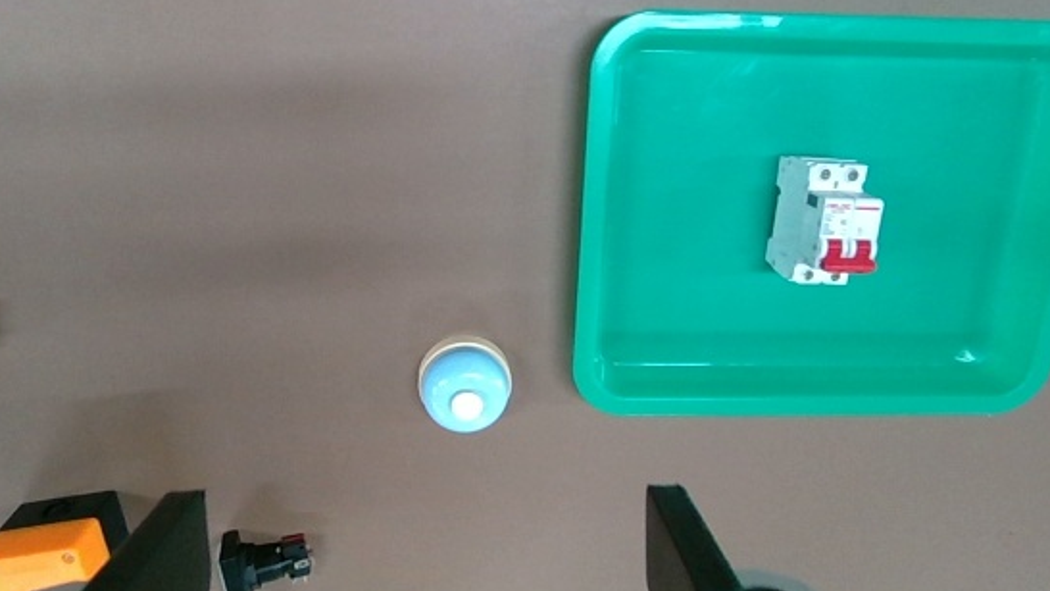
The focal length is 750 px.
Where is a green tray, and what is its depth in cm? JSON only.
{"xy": [960, 110], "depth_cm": 48.6}
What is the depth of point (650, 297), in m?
0.512
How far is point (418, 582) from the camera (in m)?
0.567
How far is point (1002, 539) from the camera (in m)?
0.578
